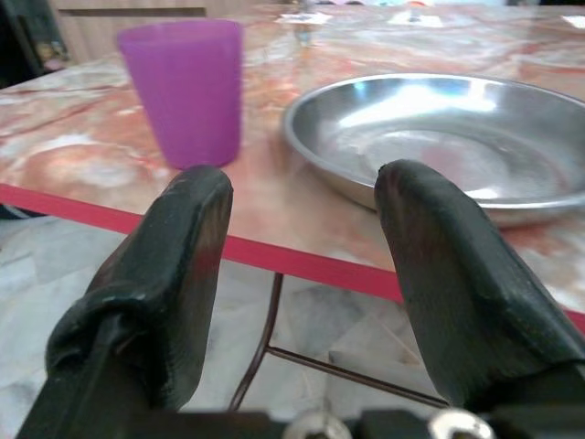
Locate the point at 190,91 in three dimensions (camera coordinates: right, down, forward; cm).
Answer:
(-5.4, -6.8, 20.1)

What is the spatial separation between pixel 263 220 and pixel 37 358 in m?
1.02

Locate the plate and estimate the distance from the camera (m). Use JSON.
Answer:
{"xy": [438, 137], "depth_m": 0.255}

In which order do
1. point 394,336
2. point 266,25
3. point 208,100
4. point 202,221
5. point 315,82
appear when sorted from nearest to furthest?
point 202,221, point 208,100, point 315,82, point 266,25, point 394,336

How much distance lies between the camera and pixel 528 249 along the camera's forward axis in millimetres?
167

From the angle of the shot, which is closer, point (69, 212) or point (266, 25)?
point (69, 212)

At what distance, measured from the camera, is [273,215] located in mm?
196

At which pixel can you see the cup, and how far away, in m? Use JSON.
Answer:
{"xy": [188, 88], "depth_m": 0.200}

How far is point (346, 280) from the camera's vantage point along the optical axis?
17.5cm

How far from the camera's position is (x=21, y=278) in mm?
1152

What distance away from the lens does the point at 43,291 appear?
1.11m

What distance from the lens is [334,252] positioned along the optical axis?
0.17 metres

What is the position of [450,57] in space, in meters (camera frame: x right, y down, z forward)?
(0.196, -0.193, 0.444)

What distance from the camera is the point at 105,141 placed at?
0.926 ft

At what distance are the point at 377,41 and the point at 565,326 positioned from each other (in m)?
0.54

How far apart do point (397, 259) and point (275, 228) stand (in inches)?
3.99

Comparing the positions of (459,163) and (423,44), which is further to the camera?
(423,44)

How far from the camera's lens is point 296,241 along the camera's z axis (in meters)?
0.18

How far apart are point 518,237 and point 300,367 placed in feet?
2.58
